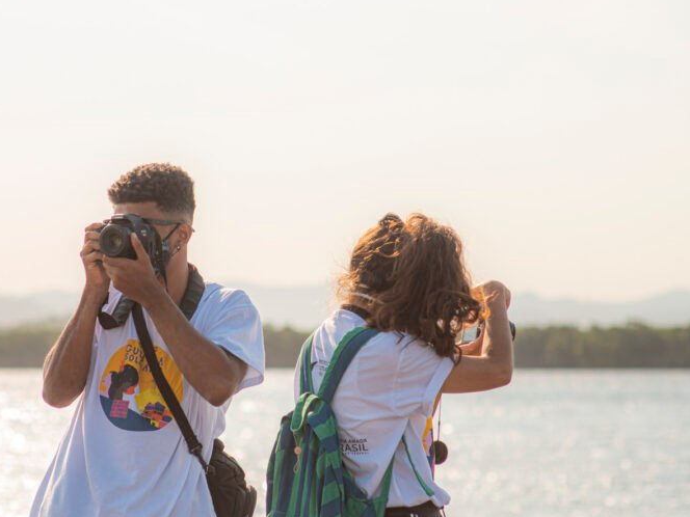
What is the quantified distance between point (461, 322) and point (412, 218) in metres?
0.32

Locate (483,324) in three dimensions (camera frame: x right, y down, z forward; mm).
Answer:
(382, 182, 7287)

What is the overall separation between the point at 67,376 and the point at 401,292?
0.91 m

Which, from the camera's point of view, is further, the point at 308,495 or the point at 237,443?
the point at 237,443

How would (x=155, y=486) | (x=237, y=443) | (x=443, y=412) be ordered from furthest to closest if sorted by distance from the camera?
(x=443, y=412) > (x=237, y=443) > (x=155, y=486)

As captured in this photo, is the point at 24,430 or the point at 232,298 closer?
the point at 232,298

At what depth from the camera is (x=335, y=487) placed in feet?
22.1

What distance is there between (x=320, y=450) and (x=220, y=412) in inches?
18.8

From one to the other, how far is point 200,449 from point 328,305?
38.8 inches

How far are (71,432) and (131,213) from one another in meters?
0.62

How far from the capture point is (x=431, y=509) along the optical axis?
22.5 feet

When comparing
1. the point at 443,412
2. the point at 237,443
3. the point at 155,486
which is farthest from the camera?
the point at 443,412

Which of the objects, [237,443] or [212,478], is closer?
[212,478]

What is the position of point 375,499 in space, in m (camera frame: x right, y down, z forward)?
(0.08, 0.61, 6.72)

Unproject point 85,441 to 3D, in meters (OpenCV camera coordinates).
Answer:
(-0.67, 0.48, 6.85)

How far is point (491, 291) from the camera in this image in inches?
284

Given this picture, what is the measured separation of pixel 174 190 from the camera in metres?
7.09

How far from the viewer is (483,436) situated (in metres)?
58.2

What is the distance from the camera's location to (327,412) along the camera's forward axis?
6896 millimetres

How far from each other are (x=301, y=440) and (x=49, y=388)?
0.70 metres

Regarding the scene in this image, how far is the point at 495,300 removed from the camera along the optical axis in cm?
719

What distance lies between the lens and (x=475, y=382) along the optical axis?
7021 millimetres

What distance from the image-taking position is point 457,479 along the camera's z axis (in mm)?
40206
